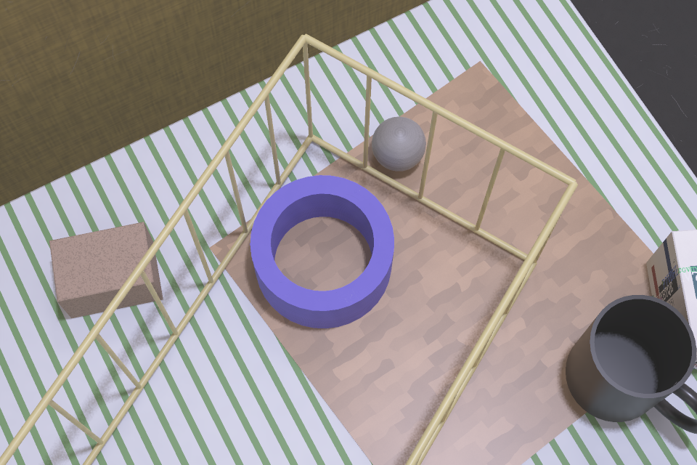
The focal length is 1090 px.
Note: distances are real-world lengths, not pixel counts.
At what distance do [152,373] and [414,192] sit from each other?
0.25 metres

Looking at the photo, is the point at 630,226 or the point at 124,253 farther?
the point at 630,226

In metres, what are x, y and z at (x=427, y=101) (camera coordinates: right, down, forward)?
(0.052, -0.086, 0.716)

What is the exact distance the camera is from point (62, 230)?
0.86 meters

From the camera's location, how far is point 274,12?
3.656ft

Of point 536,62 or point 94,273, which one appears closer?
point 94,273

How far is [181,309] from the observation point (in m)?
0.84

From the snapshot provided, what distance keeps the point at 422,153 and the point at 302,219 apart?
4.19 inches

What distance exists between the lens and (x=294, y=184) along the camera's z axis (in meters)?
0.82

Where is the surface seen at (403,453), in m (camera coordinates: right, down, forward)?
(0.040, 0.161, 0.799)

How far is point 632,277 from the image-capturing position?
2.775ft

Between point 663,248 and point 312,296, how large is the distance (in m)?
0.26

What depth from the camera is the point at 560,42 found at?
36.15 inches

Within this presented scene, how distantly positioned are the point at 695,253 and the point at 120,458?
440mm

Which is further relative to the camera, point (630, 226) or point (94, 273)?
point (630, 226)

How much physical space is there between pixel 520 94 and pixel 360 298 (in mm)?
238

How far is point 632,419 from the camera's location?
2.642ft

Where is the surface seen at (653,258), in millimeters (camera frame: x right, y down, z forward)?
(231, 20, 829)

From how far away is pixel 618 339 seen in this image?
82.5cm

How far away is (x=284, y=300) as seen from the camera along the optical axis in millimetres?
788

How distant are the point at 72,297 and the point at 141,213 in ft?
0.33
